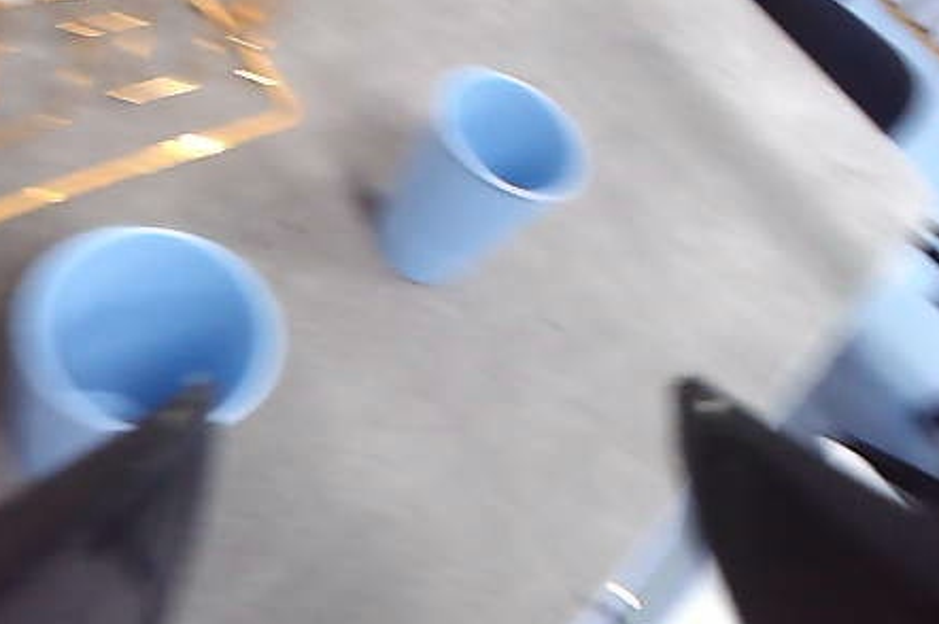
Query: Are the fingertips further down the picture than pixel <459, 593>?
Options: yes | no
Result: no
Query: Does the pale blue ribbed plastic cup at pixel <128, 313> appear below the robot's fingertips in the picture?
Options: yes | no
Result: no
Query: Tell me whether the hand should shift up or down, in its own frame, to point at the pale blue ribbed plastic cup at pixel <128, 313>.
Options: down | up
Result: down
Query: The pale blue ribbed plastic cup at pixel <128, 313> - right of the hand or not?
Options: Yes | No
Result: No
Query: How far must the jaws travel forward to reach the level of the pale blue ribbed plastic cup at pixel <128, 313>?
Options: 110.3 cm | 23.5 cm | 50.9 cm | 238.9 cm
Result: 23.5 cm
